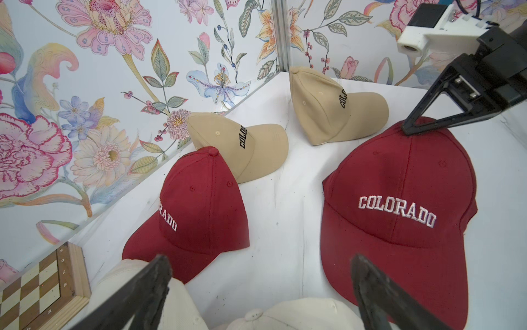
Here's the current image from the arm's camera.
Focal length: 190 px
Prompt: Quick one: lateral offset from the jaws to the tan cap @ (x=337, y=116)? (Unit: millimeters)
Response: 166 millimeters right

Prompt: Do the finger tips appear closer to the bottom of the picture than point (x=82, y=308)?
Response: no

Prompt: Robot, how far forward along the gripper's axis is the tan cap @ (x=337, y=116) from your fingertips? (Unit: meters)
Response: 0.334 meters

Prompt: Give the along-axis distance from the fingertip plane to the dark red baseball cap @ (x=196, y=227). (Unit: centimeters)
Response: 13.1 centimeters

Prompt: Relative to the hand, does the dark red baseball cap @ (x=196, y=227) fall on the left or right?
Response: left

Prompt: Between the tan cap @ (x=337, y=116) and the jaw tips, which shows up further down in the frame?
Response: the jaw tips

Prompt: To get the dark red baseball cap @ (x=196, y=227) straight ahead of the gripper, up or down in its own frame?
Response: down

